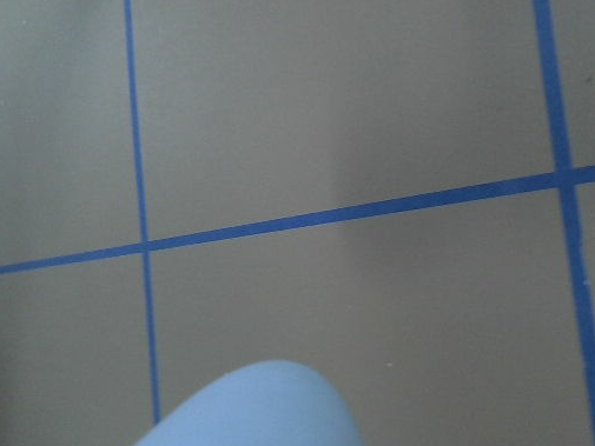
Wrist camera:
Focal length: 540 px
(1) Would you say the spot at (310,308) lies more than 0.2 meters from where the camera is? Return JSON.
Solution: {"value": true}
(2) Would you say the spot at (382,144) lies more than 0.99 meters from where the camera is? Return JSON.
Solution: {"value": false}
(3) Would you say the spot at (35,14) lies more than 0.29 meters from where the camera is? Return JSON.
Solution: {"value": true}
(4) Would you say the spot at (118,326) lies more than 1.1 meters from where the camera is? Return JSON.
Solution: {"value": false}
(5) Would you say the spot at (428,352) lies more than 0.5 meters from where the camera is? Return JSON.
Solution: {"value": false}
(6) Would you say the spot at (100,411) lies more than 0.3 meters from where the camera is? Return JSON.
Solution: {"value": true}
